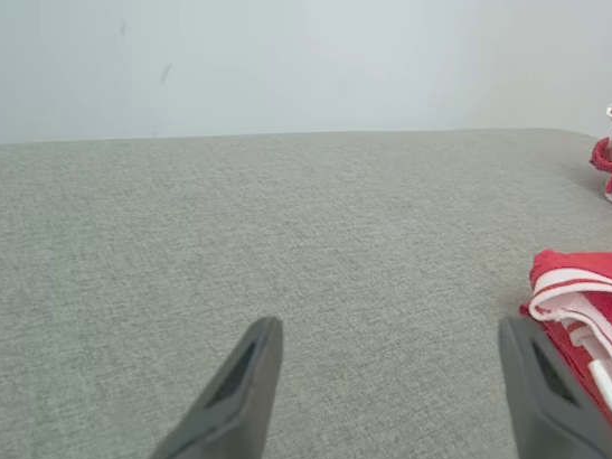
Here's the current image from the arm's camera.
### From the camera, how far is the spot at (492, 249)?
Roughly 294 millimetres.

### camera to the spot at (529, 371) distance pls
About 81 millimetres.

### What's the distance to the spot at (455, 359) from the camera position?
Its depth is about 212 millimetres.

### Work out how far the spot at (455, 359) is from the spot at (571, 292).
52 millimetres or so.

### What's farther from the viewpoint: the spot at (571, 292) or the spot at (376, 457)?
The spot at (571, 292) is farther.

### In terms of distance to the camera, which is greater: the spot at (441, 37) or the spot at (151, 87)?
The spot at (441, 37) is deeper.

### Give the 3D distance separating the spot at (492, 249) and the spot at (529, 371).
Roughly 224 millimetres.

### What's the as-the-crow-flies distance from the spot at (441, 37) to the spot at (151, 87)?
Roughly 313 millimetres in a straight line.

